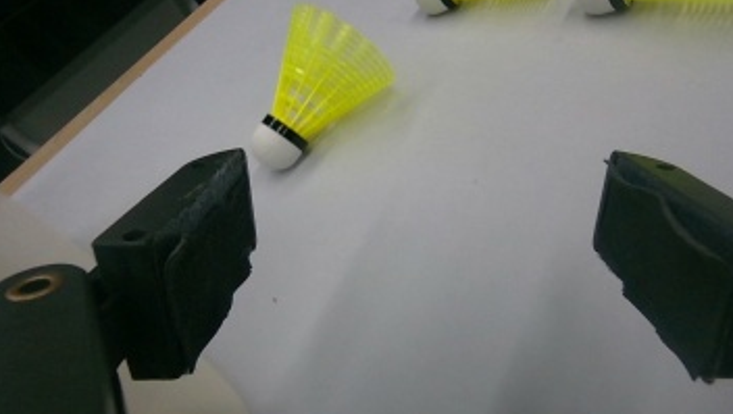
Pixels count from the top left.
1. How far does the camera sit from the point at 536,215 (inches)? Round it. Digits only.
7
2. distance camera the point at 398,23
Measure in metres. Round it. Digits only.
0.30
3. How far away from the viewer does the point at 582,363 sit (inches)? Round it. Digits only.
5
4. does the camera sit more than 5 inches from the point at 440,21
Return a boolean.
true
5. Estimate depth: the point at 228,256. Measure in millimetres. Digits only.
93
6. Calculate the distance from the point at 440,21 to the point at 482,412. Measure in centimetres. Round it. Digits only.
23
